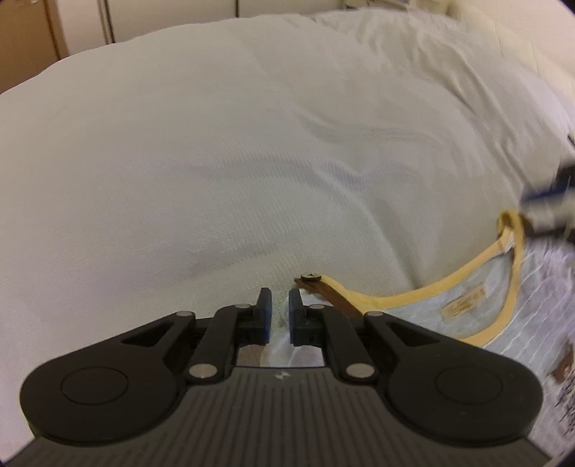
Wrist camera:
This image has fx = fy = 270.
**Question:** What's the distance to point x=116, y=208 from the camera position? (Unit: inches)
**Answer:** 8.2 inches from the camera.

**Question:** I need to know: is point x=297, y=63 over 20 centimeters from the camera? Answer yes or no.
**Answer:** Yes

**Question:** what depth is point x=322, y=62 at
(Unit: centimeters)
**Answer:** 38.9 centimeters, roughly.

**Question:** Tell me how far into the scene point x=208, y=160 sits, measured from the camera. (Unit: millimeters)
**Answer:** Roughly 244 millimeters.

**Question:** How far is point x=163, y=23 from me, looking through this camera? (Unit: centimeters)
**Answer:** It's about 98.8 centimeters away.

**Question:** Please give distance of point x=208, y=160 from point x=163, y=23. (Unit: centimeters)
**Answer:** I'd say 141.2 centimeters.

